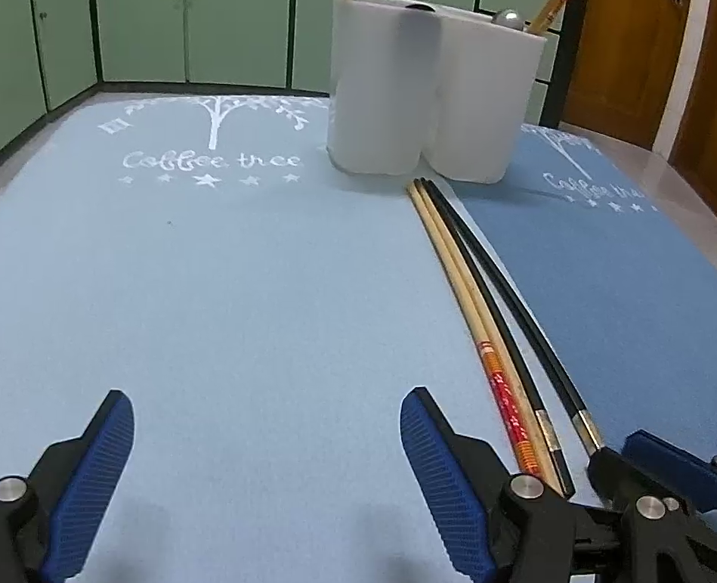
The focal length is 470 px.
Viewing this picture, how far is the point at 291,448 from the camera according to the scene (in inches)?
6.28

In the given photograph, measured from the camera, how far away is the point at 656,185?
1.909 m

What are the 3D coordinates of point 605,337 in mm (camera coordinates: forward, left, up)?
(233, -140, -26)

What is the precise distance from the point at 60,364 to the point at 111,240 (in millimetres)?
90

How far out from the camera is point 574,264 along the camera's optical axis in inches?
11.08

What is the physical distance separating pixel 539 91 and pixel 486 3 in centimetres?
43.4

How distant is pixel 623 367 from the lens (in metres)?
0.218

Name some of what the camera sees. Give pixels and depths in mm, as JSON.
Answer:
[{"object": "chopsticks", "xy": [478, 302], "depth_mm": 230}, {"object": "light blue mat", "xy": [191, 287], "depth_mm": 212}]

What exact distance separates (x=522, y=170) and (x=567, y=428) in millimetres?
257

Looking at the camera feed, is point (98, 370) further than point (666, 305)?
No

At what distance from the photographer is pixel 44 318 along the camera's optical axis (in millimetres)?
179

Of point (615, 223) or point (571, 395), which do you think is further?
point (615, 223)

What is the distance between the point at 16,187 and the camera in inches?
10.03

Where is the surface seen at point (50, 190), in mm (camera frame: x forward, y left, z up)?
(257, 205, 69)

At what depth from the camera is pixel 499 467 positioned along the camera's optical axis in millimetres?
88

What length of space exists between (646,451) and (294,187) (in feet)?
0.831

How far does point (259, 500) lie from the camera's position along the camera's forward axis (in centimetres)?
14.2
